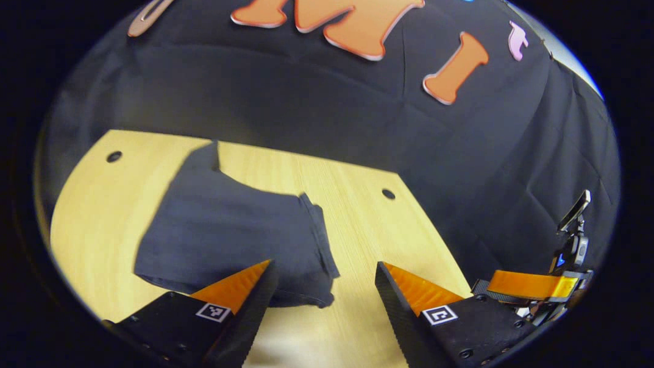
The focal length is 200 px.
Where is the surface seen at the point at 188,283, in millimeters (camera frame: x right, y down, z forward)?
(-183, 148, 175)

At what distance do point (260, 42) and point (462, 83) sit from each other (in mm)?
582

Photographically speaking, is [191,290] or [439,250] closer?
[191,290]

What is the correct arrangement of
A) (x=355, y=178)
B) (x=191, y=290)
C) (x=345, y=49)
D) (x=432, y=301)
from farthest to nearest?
(x=355, y=178), (x=345, y=49), (x=191, y=290), (x=432, y=301)

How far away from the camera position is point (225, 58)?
332 millimetres

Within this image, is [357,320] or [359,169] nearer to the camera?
[357,320]

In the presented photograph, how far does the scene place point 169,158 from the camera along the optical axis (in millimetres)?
365

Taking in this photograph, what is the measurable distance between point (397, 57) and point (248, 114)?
0.416 metres

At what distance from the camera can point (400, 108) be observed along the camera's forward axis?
48.7 cm

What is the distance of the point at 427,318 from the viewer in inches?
2.40

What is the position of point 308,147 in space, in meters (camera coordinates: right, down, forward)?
(-0.057, -0.124, 0.574)

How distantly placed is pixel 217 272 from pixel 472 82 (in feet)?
2.698

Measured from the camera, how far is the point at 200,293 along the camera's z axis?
80mm

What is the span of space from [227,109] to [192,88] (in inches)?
5.17

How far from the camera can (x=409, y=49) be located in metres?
0.327

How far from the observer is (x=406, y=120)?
20.57 inches

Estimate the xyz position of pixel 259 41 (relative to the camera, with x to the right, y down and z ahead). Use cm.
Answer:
(-15.9, -37.8, 31.9)

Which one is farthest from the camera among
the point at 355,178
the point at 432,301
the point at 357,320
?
the point at 355,178

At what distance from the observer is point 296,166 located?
543mm

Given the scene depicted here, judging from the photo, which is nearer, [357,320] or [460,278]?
[357,320]

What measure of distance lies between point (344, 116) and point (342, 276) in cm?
43.3

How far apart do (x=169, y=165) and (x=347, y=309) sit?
0.499m

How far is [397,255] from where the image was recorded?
1.294 ft
